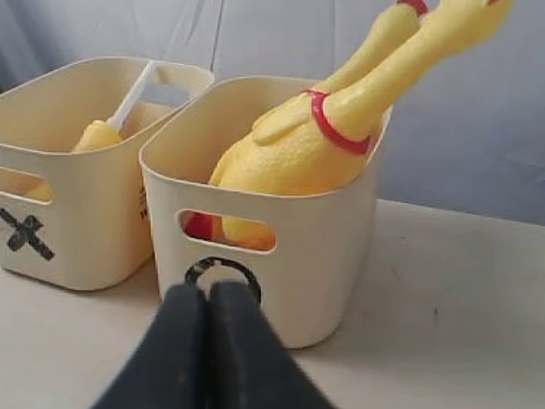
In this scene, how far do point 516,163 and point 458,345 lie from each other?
0.344 m

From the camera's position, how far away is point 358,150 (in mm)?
497

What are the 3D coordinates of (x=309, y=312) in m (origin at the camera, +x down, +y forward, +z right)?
(0.082, 0.560, 0.028)

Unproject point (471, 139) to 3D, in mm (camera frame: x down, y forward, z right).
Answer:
(-78, 869, 234)

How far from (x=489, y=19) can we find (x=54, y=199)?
0.365 meters

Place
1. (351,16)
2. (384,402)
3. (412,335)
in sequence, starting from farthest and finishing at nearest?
(351,16) > (412,335) > (384,402)

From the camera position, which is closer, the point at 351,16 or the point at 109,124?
the point at 109,124

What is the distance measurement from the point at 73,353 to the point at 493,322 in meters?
0.342

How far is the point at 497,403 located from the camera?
536 millimetres

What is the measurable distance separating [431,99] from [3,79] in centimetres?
74.1

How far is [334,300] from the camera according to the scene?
57.2cm

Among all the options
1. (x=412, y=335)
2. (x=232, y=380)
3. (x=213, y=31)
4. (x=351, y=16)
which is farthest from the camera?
(x=213, y=31)

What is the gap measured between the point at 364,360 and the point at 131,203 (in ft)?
0.759

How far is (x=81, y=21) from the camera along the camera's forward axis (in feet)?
3.292

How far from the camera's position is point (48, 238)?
61.4cm

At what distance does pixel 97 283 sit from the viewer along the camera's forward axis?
2.090 feet

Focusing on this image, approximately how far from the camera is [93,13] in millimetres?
988

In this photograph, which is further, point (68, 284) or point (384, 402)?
point (68, 284)

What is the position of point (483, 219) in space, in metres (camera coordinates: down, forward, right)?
(0.014, 0.760, 0.214)

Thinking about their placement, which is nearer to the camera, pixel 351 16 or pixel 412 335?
pixel 412 335

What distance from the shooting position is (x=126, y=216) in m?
0.620

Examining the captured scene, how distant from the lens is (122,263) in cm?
64.1

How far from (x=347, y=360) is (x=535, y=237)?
26.9 cm
